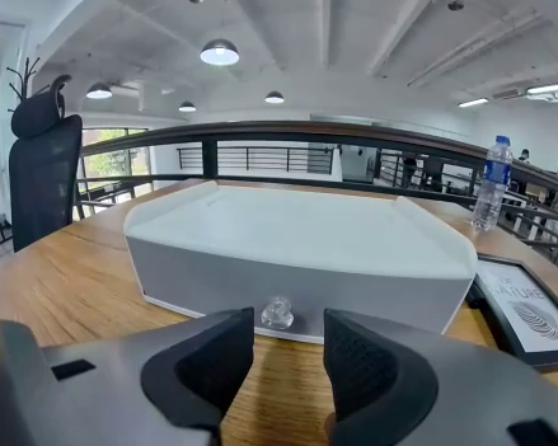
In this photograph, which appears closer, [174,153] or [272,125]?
[272,125]

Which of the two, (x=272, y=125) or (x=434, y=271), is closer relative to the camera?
(x=434, y=271)

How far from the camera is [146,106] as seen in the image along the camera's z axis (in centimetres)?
407.6

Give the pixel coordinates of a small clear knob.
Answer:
(276, 313)

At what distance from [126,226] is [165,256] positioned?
0.142 ft

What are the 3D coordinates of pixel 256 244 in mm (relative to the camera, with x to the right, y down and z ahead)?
(-13, 13, 111)

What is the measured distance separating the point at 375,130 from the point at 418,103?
5814 millimetres

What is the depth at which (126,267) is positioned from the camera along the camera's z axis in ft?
0.624

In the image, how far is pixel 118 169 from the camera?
481.5 cm

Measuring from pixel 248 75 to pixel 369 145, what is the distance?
5.892 meters

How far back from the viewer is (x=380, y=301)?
0.100 metres

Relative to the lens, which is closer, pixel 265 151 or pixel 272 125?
pixel 272 125

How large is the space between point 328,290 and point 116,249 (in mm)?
278

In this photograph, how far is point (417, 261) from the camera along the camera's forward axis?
10.4 cm

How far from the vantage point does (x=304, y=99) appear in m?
4.929

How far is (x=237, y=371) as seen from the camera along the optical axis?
78mm

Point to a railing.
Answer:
(303,158)

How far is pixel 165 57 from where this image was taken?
3392 millimetres

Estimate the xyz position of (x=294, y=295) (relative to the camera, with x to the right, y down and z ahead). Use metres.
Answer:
(0.009, 0.043, 0.109)
